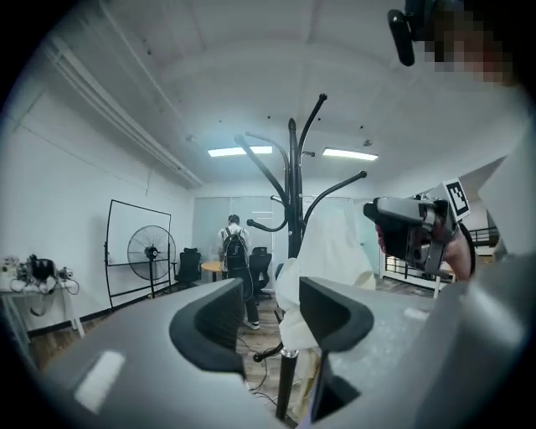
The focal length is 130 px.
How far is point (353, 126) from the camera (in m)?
2.087
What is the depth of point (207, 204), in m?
3.095
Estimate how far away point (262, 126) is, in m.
2.379
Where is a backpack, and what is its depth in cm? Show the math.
Position in the image: (235, 249)
Edges: (234, 232), (234, 268)
Apparent span = 268 - 232 = 36 px
Physical span ≈ 46.3 cm
Distance = focal length * physical span / apparent span = 130 * 46.3 / 36 = 167.2 cm
